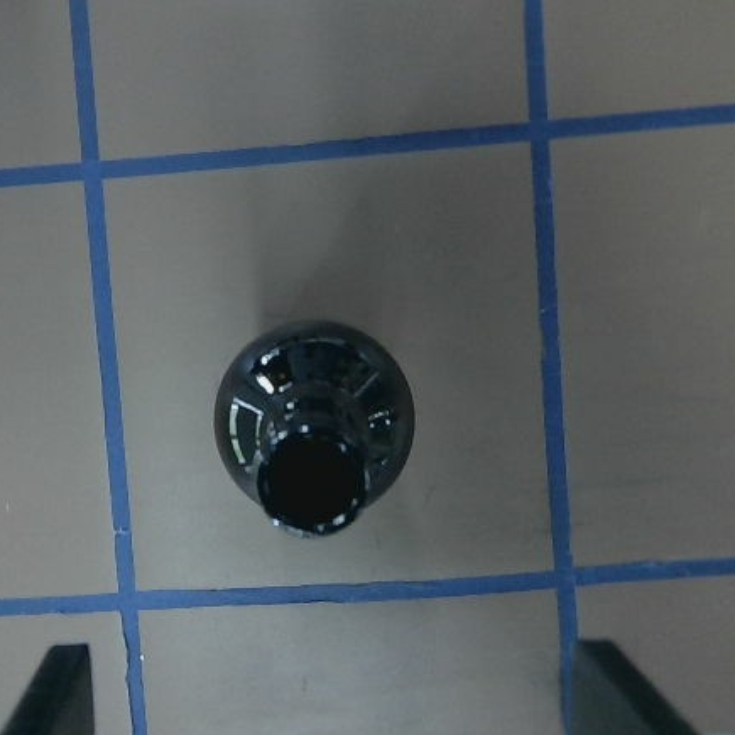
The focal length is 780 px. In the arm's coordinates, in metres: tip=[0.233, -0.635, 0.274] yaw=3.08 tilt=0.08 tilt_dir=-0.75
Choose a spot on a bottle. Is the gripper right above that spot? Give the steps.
Bottle: at (311, 451)
Going straight down, the gripper lands at: (317, 456)
Error right in the image ≈ -0.002 m
Error up in the image ≈ 0.040 m
Image right, in the arm's axes = (cos(yaw), sin(yaw)) = (cos(3.08), sin(3.08)) = (-0.998, 0.062)
Image up, in the arm's axes = (-sin(yaw), cos(yaw)) = (-0.062, -0.998)
Move = error right × image right + error up × image up = -0.002 × (-0.998, 0.062) + 0.040 × (-0.062, -0.998) = (0.000, -0.040) m
Target = tip + move = (0.233, -0.635) + (0.000, -0.040) = (0.233, -0.675) m
Distance to move = √(0.000² + (-0.040)²) = 0.040 m
Lined up (within 0.02 m)? 0.040 ≥ 0.02, so no
